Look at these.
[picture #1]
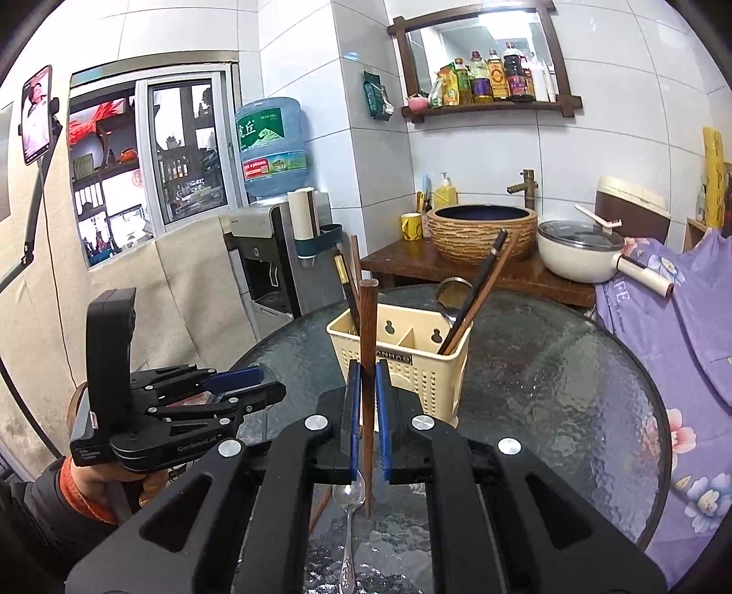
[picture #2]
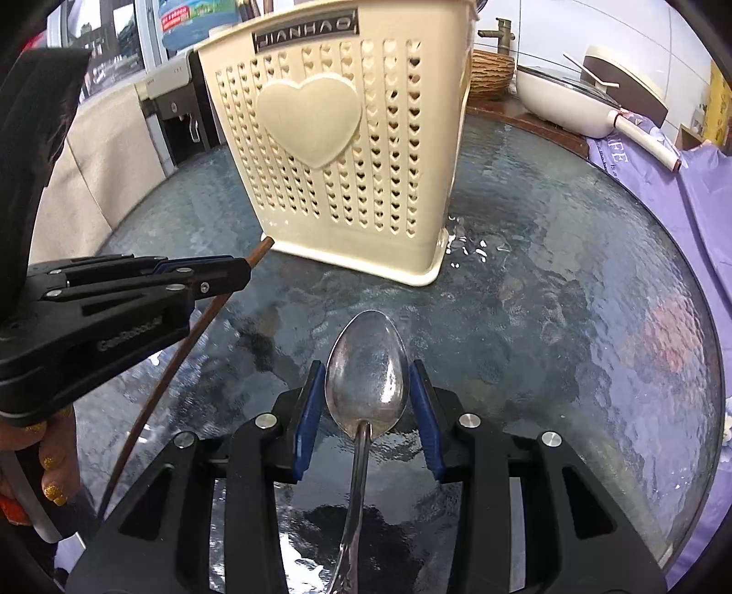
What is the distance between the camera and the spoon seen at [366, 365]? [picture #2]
About 0.115 meters
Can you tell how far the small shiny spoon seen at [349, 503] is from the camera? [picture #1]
About 0.247 meters
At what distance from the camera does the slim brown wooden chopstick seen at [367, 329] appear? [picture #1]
About 0.125 meters
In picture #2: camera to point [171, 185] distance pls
About 0.324 meters
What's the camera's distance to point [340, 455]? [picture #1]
About 0.067 meters
